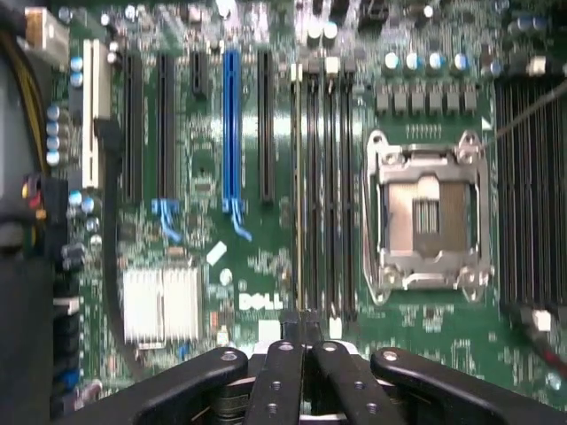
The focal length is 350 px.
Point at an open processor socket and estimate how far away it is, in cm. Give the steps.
Position in the image: (430, 221)
Opposite edges: (424, 144), (427, 289)
Span in the image = √((427 - 424)² + (289 - 144)²) = 145 px
Real span ≈ 8.6 cm
Distance = focal length · real span / span in the image = 350 · 8.6 / 145 = 20.8 cm
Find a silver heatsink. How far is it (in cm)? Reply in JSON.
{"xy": [161, 305], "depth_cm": 20.4}
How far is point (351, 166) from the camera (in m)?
0.210
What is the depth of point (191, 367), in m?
0.094
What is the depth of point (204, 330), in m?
0.212
